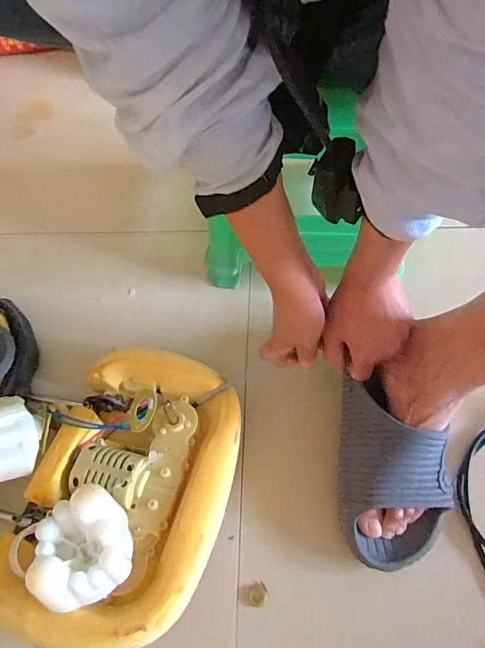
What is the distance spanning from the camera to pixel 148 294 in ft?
2.149

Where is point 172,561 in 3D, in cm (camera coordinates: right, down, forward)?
(-6.2, 21.3, 39.7)

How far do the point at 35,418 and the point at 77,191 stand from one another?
0.529 m

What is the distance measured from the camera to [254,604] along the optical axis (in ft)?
1.442

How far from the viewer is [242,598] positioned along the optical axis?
0.444 meters

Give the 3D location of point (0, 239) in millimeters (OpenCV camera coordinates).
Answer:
(-424, -149, 776)

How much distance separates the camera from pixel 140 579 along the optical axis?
1.333 ft

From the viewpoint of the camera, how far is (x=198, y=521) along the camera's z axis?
42.0 cm

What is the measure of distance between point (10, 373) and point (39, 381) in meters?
0.056

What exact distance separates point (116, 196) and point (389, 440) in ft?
2.176

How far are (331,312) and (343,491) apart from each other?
0.189 meters

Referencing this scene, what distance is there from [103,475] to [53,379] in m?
0.194

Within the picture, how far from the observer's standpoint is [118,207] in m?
0.819

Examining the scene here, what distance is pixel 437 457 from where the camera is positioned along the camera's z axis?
1.443 ft

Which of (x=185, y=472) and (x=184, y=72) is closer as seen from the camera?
(x=184, y=72)

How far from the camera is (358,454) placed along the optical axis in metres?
0.459

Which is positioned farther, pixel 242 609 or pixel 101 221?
pixel 101 221

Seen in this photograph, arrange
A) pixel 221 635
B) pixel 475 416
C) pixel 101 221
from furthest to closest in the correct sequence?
pixel 101 221, pixel 475 416, pixel 221 635

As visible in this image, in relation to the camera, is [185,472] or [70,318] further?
[70,318]

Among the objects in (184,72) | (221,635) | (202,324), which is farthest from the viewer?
(202,324)

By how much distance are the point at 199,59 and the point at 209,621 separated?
48.0 centimetres

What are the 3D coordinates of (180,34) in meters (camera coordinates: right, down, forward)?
(-0.033, -0.152, 0.233)

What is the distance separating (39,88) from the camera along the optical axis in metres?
1.010
